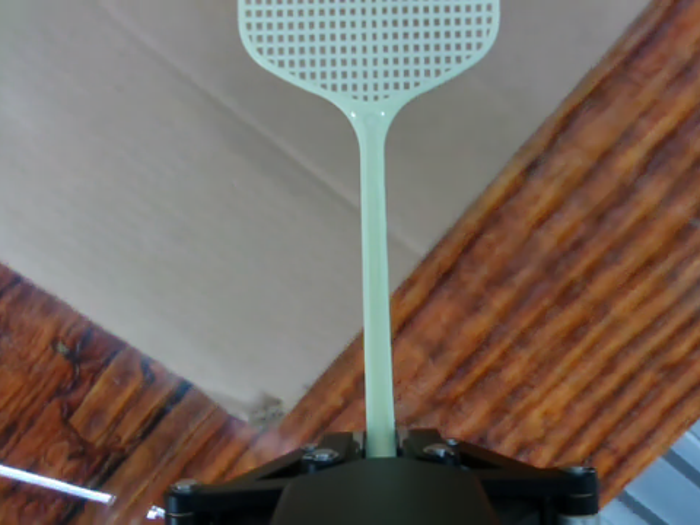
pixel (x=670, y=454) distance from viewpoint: 39.3 cm
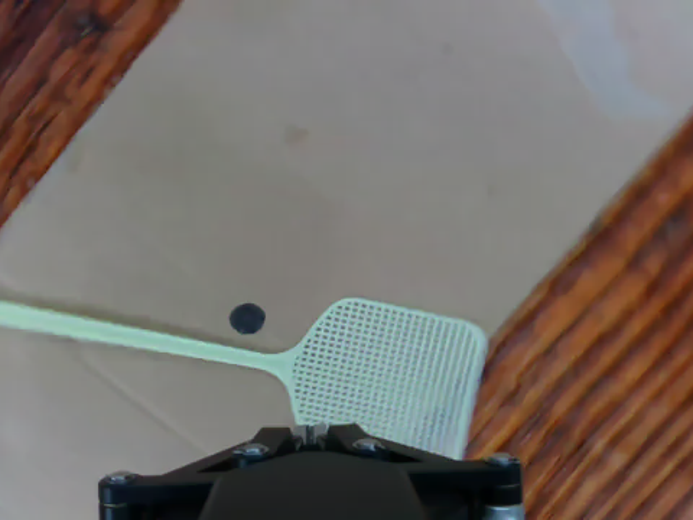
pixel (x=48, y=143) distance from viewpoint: 39.9 cm
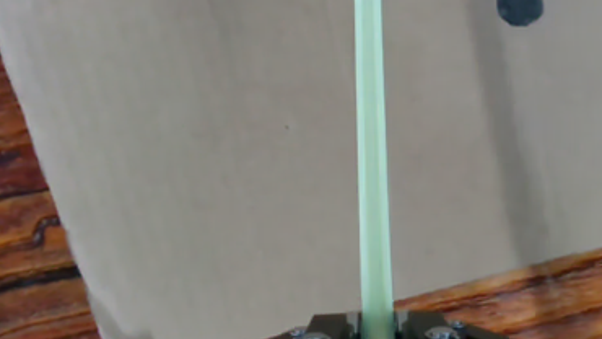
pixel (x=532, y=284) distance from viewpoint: 37.5 cm
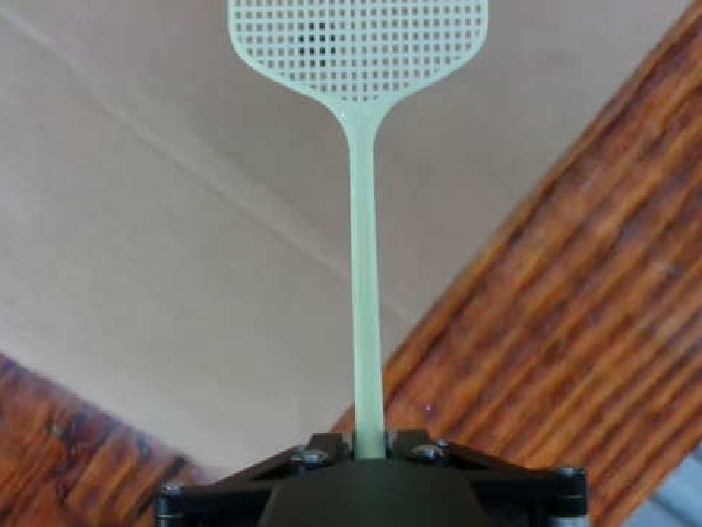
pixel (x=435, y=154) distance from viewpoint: 33.8 cm
